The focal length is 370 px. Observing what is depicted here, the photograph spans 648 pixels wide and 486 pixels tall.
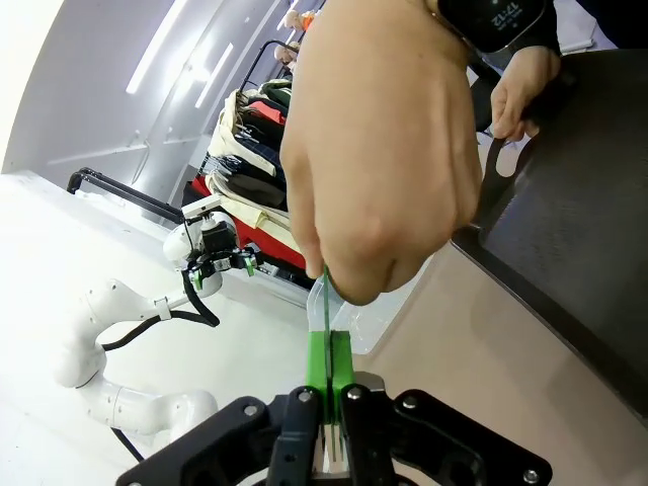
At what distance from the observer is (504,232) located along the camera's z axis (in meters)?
0.355

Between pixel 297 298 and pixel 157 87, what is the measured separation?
263.3cm

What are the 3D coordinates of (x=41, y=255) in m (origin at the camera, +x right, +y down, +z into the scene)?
(-1.501, 0.022, 1.526)

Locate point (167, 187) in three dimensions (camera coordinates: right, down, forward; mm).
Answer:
(-2429, -987, 5259)

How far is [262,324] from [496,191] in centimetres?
160.3

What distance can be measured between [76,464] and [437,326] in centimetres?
304.0

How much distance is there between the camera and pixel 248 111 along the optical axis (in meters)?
1.689

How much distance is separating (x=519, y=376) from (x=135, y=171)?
4240mm

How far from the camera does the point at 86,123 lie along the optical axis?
217.5 cm

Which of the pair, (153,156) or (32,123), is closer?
(32,123)

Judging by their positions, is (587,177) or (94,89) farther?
(94,89)

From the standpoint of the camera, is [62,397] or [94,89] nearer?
[62,397]

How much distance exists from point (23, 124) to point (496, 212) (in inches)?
88.39

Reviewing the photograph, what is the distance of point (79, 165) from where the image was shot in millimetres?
2384

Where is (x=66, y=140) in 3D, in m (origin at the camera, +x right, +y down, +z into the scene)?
(-1.795, -0.774, 2.013)

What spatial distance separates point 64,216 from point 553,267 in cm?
196.0

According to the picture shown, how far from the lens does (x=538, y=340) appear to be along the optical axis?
1.028 feet

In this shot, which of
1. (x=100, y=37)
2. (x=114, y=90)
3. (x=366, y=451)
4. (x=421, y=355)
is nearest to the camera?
(x=366, y=451)

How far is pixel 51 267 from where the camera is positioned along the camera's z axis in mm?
1553

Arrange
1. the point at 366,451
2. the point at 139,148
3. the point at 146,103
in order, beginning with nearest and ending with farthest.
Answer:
the point at 366,451
the point at 146,103
the point at 139,148

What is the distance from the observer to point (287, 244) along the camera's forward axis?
1.888 meters

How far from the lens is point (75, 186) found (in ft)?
5.903

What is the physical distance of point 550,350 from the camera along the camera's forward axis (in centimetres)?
29.3
